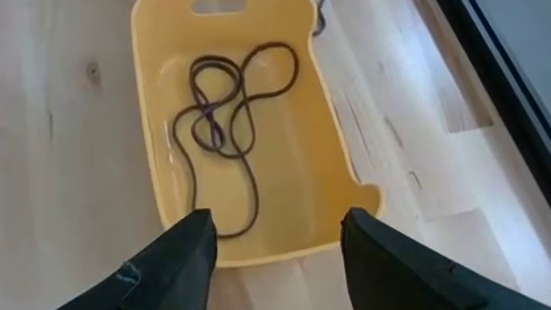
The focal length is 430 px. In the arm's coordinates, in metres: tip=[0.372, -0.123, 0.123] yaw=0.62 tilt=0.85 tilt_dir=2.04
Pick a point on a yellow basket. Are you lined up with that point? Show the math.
Yellow basket: at (309, 187)
Spot straight below the gripper: (223, 307)
Gap right in the image ~ 0.047 m
Gap up in the image ~ 0.066 m
Image right, in the arm's axes = (cos(yaw), sin(yaw)) = (cos(0.62), sin(0.62)) = (0.814, 0.581)
Image up, in the arm's axes = (-sin(yaw), cos(yaw)) = (-0.581, 0.814)
Move = gap right * image right + gap up * image up = 0.047 * (0.814, 0.581) + 0.066 * (-0.581, 0.814) = (0.000, 0.081) m
Goal = tip + move = (0.372, -0.123) + (0.000, 0.081) = (0.372, -0.042) m
Length of the move = sqrt(0.000**2 + 0.081**2) = 0.081 m
Lined up (within 0.02 m)? 0.081 >= 0.02, so no
